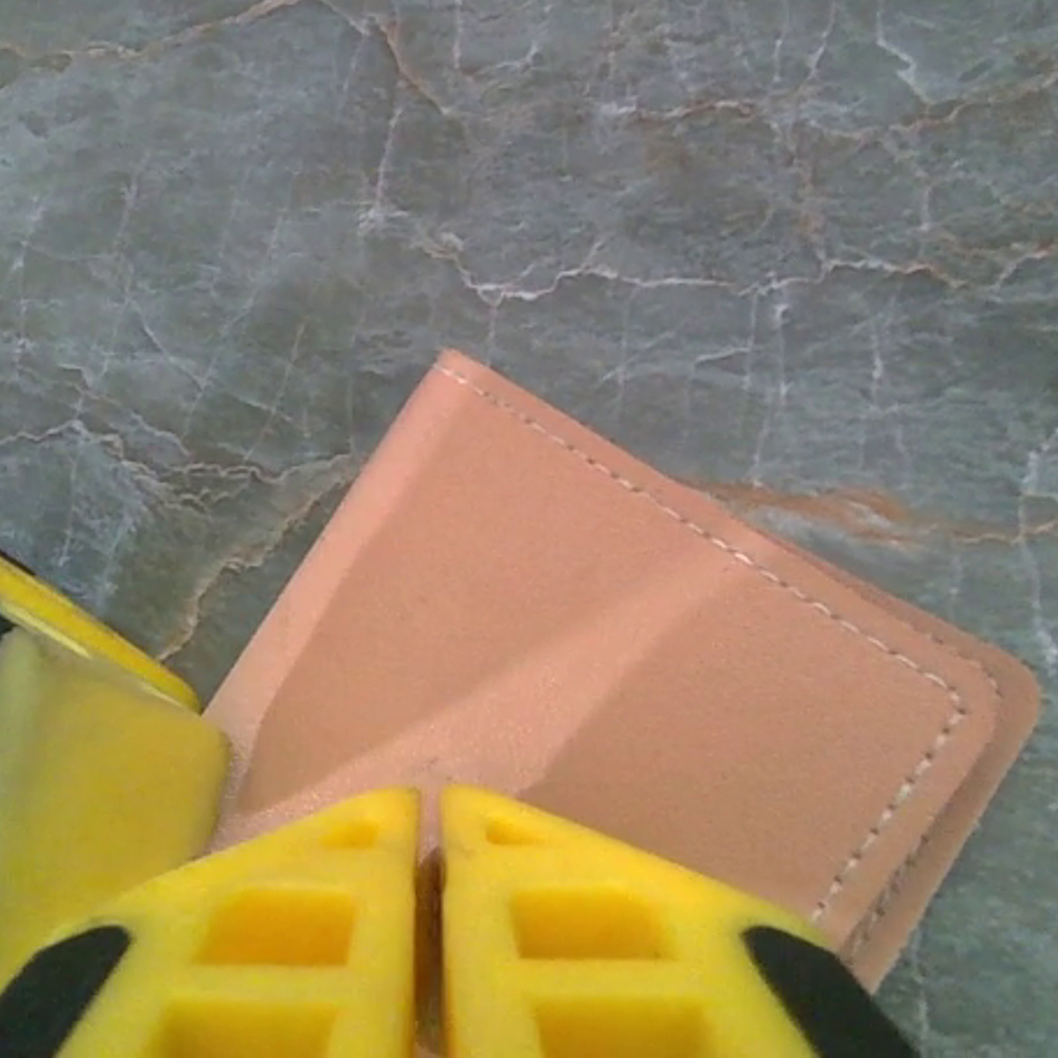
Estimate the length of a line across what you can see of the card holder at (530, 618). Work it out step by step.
Physical span ~ 7.9 cm
Edge pixels: (297, 575), (917, 917)
Apparent span = sqrt((917 - 297)**2 + (917 - 575)**2) = 708 px
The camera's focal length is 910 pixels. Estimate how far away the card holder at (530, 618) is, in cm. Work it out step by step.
Distance = focal length * physical span / apparent span = 910 * 7.9 / 708 = 10.2 cm
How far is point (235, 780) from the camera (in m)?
0.11
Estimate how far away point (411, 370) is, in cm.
13.3
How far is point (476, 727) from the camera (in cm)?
10.1
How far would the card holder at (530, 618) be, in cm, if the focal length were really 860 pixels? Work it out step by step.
Distance = focal length * physical span / apparent span = 860 * 7.9 / 708 = 9.6 cm
